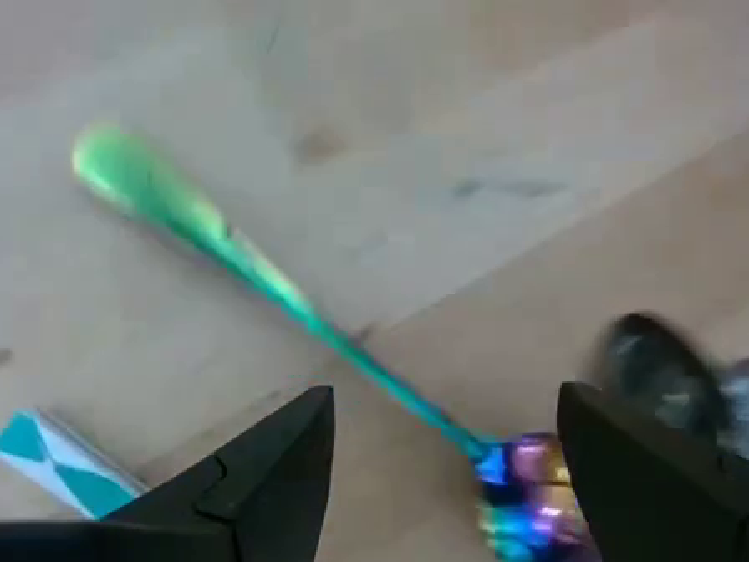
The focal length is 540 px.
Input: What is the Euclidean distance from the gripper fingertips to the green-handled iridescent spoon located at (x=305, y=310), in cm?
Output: ~4.6 cm.
